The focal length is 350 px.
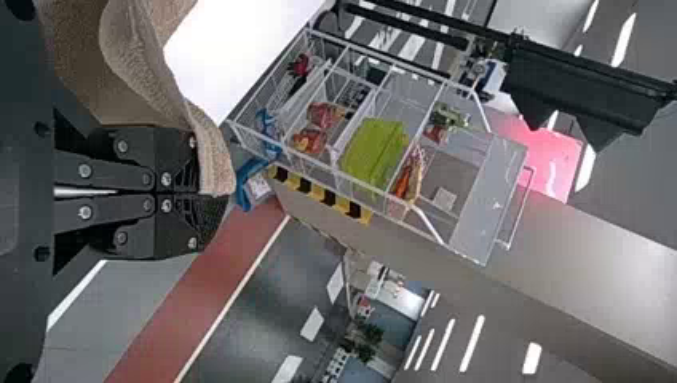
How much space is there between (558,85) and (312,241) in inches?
126.55

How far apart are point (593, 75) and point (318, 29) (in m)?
1.50

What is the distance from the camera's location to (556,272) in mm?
1977

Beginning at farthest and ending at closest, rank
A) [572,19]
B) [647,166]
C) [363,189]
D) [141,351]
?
1. [572,19]
2. [647,166]
3. [141,351]
4. [363,189]

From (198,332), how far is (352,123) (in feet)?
6.32

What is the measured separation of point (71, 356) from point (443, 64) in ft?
25.34

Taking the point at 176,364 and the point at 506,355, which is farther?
the point at 506,355

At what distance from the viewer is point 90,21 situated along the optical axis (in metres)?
0.29

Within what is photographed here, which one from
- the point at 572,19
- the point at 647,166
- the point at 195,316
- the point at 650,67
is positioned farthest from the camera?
the point at 572,19

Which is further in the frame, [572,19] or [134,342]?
[572,19]

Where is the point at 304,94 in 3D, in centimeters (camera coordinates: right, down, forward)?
(-24.2, -58.1, 211.5)

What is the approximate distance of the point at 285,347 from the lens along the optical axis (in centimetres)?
551.1

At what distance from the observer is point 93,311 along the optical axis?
1557mm

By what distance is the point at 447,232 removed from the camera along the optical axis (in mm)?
2137

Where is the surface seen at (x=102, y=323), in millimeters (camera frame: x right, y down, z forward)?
(-1154, 638, 1645)

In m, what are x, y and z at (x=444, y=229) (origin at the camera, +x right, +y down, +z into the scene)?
(0.628, 0.242, 2.157)

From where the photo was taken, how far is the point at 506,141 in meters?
1.85

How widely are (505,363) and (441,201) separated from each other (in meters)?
3.16

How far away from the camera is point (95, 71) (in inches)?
12.33

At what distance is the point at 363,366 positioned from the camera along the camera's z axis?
13150 mm

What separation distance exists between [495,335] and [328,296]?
3.27 m

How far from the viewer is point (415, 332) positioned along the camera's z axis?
1235.3 centimetres

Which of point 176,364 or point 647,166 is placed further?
point 647,166
